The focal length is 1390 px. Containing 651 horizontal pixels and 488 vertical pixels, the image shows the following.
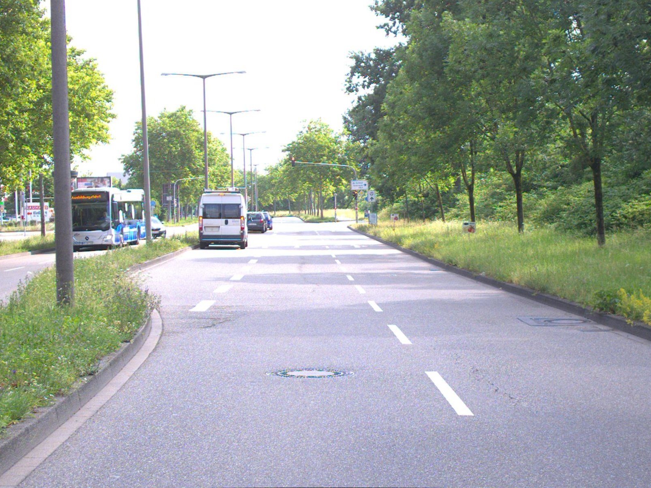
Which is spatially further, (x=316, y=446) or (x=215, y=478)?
(x=316, y=446)

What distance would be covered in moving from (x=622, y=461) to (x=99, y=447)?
11.4 ft

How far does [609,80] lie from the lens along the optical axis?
1091 inches

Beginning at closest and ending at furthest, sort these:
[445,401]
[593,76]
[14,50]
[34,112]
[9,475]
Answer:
[9,475]
[445,401]
[593,76]
[14,50]
[34,112]

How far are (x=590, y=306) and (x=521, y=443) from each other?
41.4 feet

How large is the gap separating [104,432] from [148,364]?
456 cm

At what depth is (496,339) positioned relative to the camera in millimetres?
17717

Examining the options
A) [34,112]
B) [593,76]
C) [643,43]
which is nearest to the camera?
[643,43]

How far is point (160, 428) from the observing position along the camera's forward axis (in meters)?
10.3

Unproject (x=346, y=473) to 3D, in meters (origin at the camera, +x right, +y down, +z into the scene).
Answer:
(0.12, 1.39, 8.49)

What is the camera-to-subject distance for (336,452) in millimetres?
9209

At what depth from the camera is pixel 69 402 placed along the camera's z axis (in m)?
10.5

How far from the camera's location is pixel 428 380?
13242mm

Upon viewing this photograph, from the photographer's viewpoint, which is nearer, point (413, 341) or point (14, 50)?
point (413, 341)

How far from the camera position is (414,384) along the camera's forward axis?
42.6 ft

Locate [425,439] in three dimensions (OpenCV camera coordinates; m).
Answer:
(0.70, 1.36, 9.77)

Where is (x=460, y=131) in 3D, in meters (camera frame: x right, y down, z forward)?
(5.45, -4.52, 56.03)

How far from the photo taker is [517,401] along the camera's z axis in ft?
38.6

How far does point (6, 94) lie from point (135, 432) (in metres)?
44.5

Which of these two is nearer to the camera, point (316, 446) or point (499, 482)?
point (499, 482)

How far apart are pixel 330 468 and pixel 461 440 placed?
4.89 ft

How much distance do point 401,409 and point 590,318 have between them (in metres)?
10.4

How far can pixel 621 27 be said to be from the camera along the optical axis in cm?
2953
